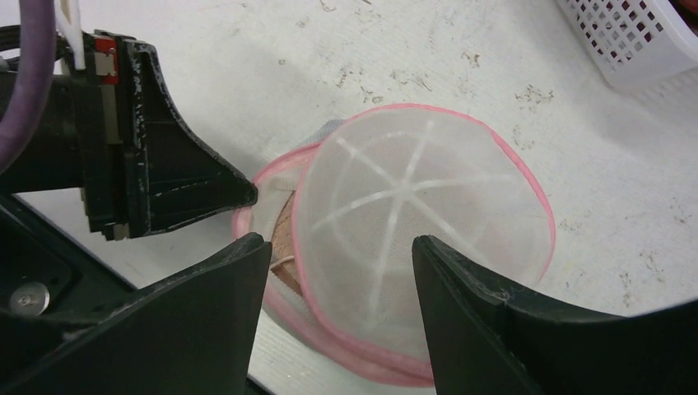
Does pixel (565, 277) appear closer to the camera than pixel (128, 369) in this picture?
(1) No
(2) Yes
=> 1
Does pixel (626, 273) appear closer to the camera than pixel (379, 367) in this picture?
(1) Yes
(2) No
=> 2
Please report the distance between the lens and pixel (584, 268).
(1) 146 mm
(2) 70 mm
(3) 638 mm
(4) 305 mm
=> 4
